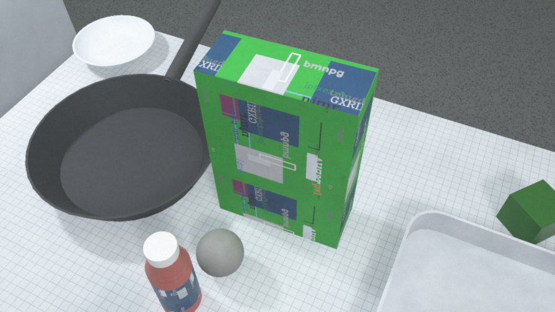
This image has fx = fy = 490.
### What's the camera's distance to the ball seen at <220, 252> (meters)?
Approximately 0.503 m

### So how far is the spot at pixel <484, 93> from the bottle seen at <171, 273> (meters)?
Approximately 1.640 m

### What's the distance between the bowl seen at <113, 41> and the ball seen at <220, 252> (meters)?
Approximately 0.465 m

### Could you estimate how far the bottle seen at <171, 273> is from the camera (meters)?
Approximately 0.444 m

